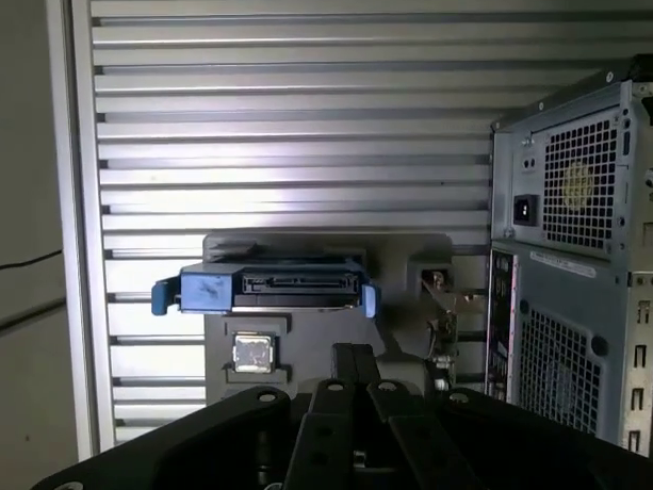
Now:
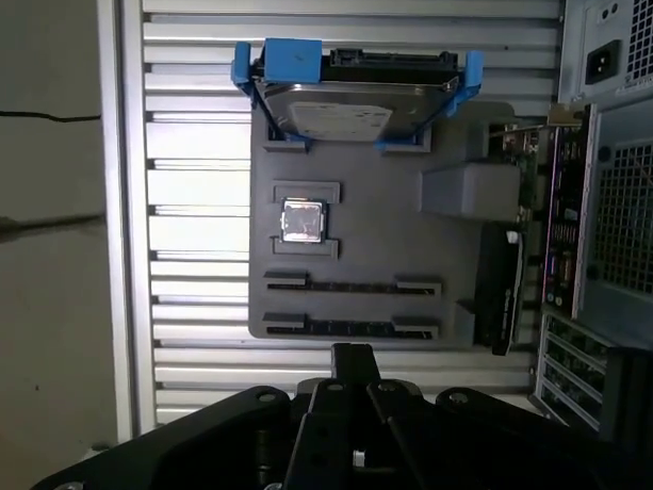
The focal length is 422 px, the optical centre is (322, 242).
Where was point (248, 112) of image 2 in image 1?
[200, 248]
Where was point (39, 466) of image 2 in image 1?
out of view
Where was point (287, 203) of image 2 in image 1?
[237, 338]
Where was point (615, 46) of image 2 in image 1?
[533, 200]
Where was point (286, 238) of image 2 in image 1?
[237, 369]
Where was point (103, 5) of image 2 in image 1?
[61, 155]
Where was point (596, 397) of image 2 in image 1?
out of view
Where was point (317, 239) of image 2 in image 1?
[267, 369]
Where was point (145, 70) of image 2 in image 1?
[102, 212]
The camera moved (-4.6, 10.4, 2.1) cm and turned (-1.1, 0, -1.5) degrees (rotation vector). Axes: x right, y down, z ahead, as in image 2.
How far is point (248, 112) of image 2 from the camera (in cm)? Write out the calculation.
In image 1: (200, 248)
Lens distortion: small
With the camera's turn undone = (200, 248) rotated by (1.1, 0, 1.5) degrees = (200, 237)
Shift in y = 237 − 112 = 125 px
Pixels from centre = 237 − 242 = -5 px
Depth = (focal length × move down − pixels from centre × move ahead) / shift = (422 × 10.4 − (-5) × 2.1) / 125 = (4388.8 − (-10.5)) / 125 = 4399.3 / 125 = 35.2 cm
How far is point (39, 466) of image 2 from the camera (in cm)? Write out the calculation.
In image 1: out of view, so can't triangulate
Estimated depth ≈ 124.7 cm
